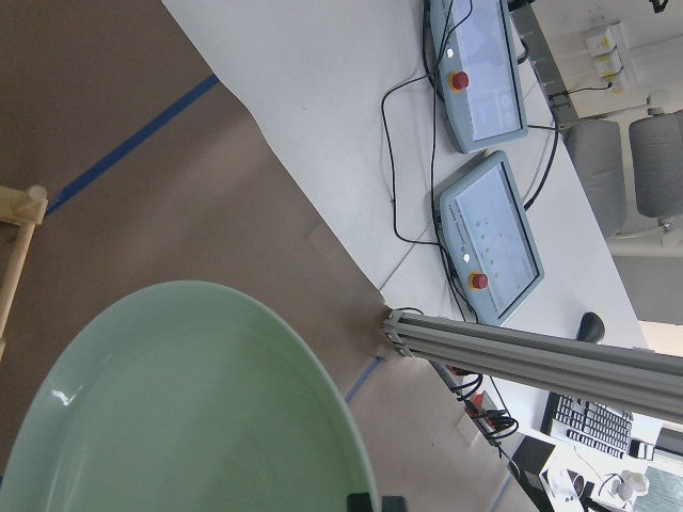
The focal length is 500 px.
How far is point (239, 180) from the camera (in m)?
0.543
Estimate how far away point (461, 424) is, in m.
0.793
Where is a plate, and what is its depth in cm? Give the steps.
Position in the image: (191, 405)
Edges: (35, 396), (340, 396)
Apparent size = 340 - 35 = 305 px
Physical size ≈ 13.2 cm
Depth = focal length · physical size / apparent size = 500 · 13.2 / 305 = 21.6 cm
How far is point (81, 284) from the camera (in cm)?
44.8
